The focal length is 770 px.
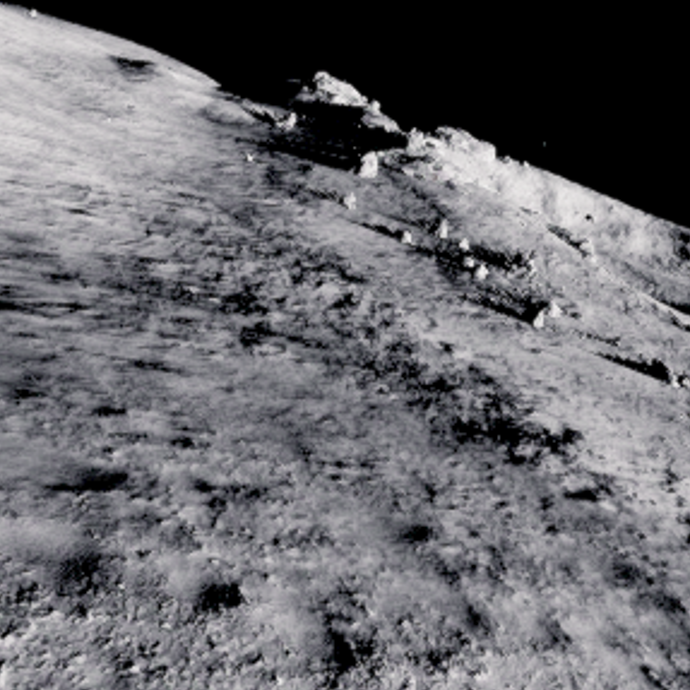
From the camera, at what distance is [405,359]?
25300mm

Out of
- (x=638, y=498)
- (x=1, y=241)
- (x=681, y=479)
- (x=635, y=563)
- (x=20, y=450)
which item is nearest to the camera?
(x=20, y=450)

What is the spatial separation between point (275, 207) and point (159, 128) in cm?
2480

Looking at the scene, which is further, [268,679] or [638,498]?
[638,498]

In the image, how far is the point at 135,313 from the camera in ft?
57.3

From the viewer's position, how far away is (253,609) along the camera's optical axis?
678 cm

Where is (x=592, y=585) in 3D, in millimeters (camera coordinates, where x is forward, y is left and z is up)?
(11332, -3309, -3105)

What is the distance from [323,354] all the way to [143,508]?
13.6m

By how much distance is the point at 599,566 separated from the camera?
40.6 feet

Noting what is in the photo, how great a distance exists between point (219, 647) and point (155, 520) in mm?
1880

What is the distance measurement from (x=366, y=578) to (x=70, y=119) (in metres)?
59.2

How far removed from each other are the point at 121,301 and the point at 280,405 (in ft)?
20.8

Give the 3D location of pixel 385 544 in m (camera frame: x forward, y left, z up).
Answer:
(9.43, -0.44, -2.19)

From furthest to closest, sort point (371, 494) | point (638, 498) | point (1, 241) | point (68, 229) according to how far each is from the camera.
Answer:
point (68, 229)
point (1, 241)
point (638, 498)
point (371, 494)

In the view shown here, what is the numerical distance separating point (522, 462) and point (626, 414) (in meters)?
14.4

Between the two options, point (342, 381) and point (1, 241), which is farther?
point (1, 241)

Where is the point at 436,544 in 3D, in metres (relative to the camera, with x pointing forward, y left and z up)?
(10.11, -1.09, -2.33)

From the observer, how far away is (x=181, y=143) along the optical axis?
234ft

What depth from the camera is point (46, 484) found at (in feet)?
24.1

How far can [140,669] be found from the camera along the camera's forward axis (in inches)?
212

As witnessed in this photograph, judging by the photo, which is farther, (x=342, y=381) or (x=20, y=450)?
(x=342, y=381)

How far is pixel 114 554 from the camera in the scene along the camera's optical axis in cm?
665

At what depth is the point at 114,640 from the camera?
555 centimetres
